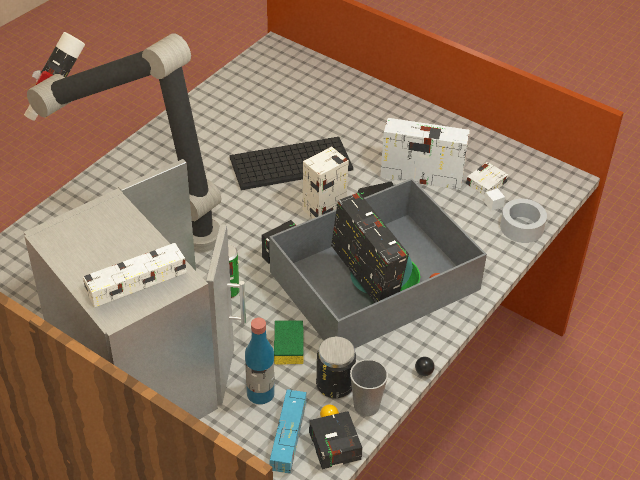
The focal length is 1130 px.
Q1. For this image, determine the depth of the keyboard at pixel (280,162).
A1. ~294 centimetres

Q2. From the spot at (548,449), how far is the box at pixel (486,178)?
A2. ~79 centimetres

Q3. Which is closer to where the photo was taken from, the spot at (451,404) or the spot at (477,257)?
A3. The spot at (477,257)

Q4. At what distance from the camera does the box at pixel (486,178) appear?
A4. ~289 centimetres

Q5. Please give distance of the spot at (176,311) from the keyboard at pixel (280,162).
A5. ~91 centimetres

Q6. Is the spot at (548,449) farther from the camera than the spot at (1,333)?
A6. Yes

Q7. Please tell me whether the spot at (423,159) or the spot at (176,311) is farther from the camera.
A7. The spot at (423,159)

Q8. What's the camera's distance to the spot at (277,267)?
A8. ~262 centimetres

